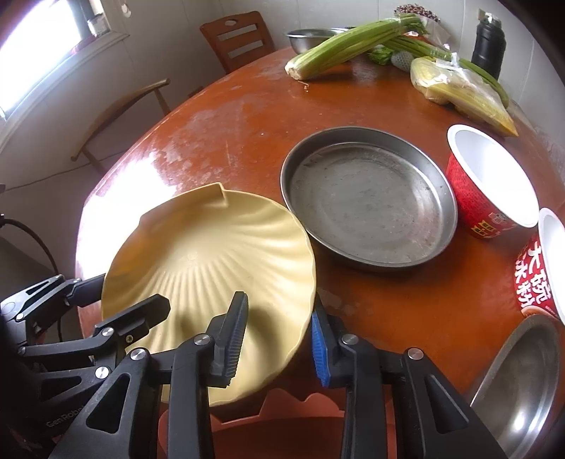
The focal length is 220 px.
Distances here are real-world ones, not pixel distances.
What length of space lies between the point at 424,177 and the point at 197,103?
346 mm

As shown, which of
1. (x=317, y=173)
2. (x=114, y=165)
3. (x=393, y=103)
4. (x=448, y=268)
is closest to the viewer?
(x=448, y=268)

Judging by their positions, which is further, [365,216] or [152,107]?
[152,107]

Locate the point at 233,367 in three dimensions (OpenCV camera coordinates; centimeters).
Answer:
(-1.7, 4.9, 7.3)

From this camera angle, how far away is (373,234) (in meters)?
0.14

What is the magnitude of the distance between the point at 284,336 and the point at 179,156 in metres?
0.22

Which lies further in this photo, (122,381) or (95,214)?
(95,214)

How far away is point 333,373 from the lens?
0.215 feet

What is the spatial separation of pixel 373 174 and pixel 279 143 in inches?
3.87

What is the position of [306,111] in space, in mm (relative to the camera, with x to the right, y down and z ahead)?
(34, -159, 230)

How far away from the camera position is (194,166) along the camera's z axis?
0.680ft

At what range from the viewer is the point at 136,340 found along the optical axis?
94mm

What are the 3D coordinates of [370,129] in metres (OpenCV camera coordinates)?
(0.085, -0.104, 0.169)

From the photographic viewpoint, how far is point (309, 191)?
166 mm

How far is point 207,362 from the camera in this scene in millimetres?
68

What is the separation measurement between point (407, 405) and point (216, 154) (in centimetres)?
24.4

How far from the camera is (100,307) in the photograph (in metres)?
0.15

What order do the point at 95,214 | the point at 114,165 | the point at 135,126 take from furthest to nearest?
the point at 135,126 → the point at 114,165 → the point at 95,214

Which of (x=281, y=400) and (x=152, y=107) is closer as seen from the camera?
(x=281, y=400)

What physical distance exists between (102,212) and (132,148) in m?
0.12

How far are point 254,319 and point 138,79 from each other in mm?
1092

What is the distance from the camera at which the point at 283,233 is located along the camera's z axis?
0.13m

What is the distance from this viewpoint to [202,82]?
927mm
